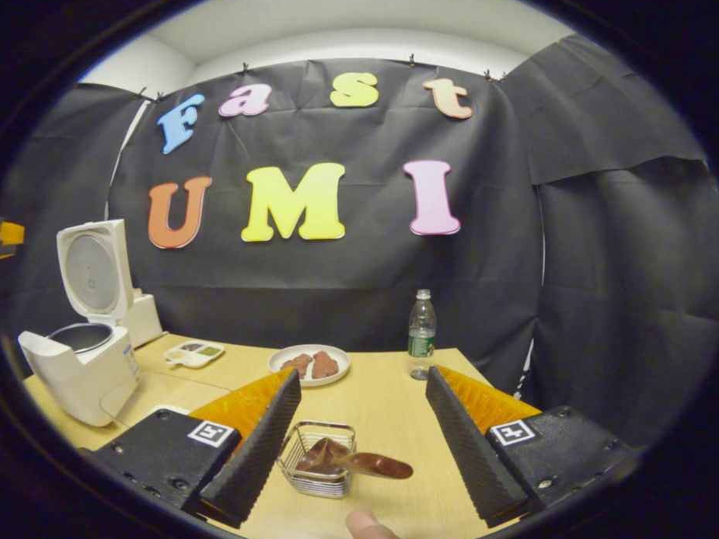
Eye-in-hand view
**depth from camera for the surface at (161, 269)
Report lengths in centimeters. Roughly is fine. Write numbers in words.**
seventy-two centimetres

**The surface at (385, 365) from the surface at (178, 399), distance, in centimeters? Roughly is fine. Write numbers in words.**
fifty-one centimetres

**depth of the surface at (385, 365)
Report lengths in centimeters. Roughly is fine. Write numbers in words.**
sixty centimetres

